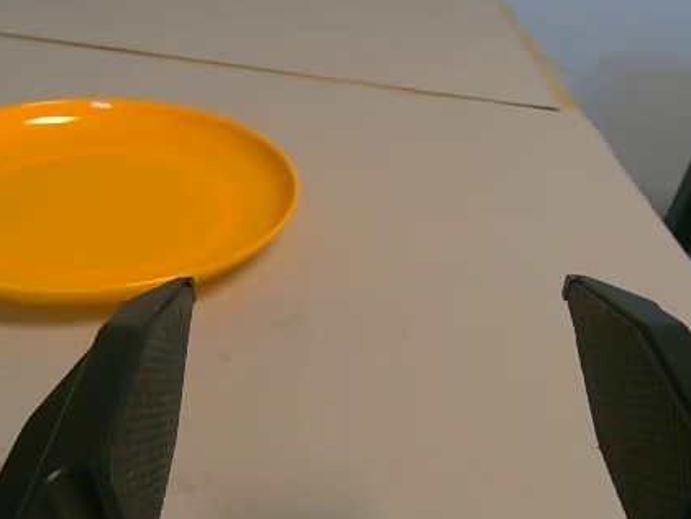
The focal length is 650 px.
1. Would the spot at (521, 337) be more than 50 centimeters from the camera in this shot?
no
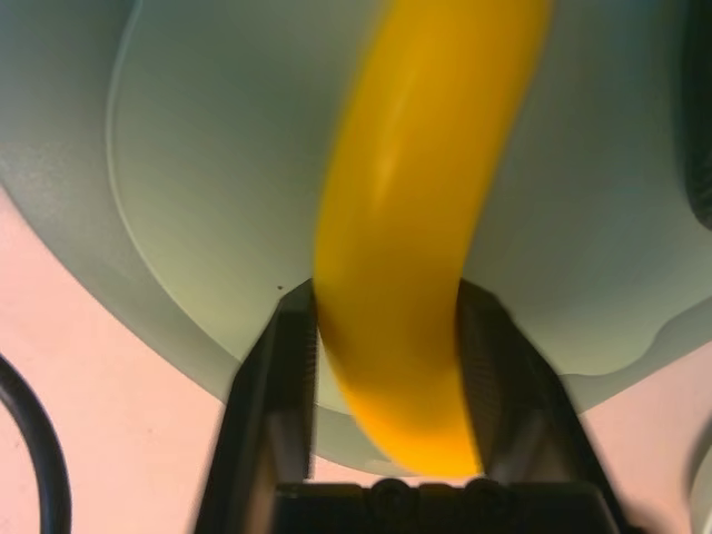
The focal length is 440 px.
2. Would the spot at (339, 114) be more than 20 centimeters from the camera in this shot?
no
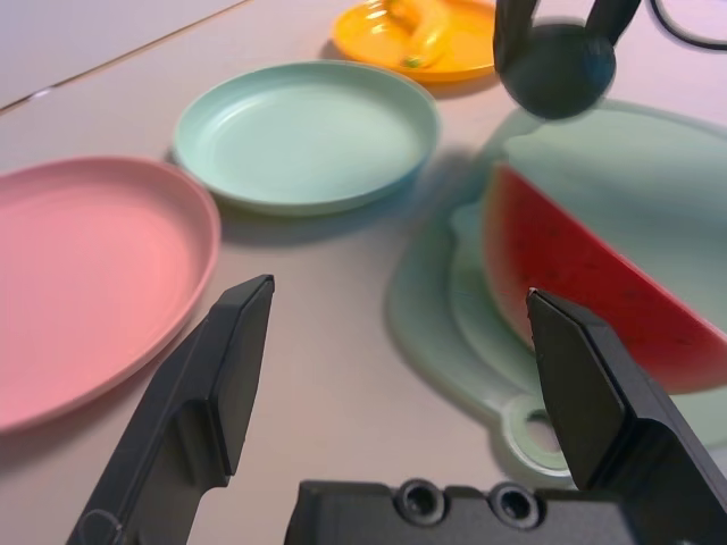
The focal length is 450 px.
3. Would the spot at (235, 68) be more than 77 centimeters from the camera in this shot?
no
